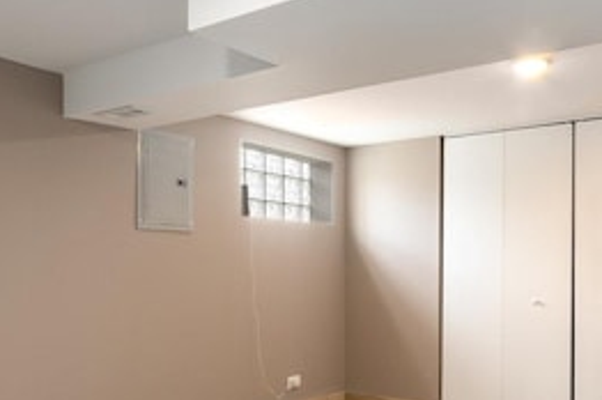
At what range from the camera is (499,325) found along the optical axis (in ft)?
15.2

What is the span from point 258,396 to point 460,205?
6.80 feet

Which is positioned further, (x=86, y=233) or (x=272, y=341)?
(x=272, y=341)

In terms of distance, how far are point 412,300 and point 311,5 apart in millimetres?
3395

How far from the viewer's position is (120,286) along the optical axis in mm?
3974

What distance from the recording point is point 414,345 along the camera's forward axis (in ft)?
16.7

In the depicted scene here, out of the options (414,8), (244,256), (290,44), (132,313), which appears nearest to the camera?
(414,8)

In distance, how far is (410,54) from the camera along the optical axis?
258 centimetres

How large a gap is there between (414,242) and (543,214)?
107 cm

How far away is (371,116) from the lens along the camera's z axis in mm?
4527

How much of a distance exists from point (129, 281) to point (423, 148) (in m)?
2.48

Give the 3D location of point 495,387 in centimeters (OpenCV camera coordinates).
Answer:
(143, 138, 461)

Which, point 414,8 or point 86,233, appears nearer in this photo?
point 414,8

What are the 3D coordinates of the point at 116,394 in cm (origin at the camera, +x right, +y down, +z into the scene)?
(-107, 115, 387)

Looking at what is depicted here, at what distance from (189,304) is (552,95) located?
102 inches

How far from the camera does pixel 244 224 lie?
4746 mm

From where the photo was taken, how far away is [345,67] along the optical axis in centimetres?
278

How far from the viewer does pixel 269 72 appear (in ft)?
9.45

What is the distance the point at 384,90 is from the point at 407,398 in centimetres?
252

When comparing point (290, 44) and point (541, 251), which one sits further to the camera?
point (541, 251)

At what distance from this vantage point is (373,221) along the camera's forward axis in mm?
5438

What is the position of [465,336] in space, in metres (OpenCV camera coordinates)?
(1.25, 1.05, 4.82)

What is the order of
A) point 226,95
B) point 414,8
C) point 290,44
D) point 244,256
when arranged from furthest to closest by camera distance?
point 244,256 > point 226,95 > point 290,44 > point 414,8
